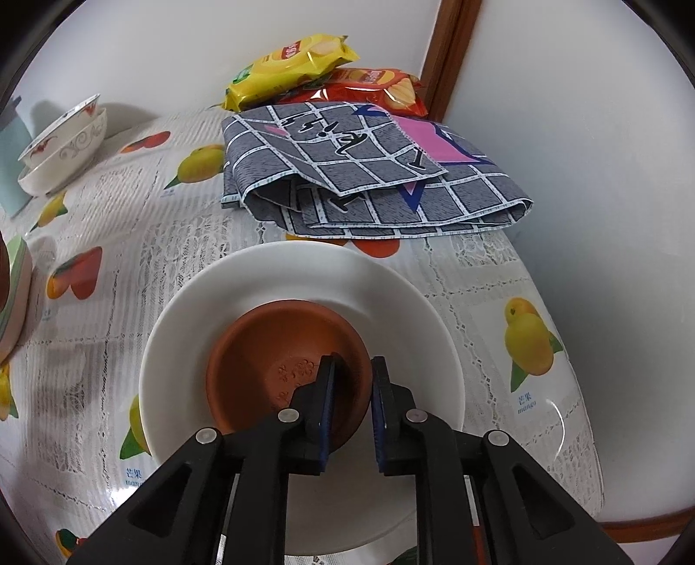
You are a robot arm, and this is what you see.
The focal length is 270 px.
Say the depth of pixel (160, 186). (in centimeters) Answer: 20.2 centimeters
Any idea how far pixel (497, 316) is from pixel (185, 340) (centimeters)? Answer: 19.2 centimeters
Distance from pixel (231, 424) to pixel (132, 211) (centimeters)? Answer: 22.6 centimeters
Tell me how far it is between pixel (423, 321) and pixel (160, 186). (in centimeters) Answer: 27.1 centimeters
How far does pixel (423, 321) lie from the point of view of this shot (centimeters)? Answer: 10.8 centimeters
